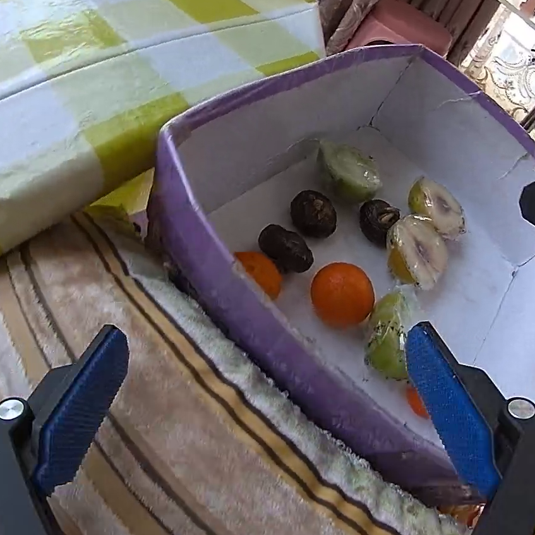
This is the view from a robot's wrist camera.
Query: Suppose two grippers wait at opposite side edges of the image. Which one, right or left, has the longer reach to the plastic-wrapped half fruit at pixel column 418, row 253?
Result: left
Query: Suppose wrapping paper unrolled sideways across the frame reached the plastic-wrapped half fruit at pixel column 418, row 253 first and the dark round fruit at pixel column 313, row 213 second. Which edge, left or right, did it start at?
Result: right
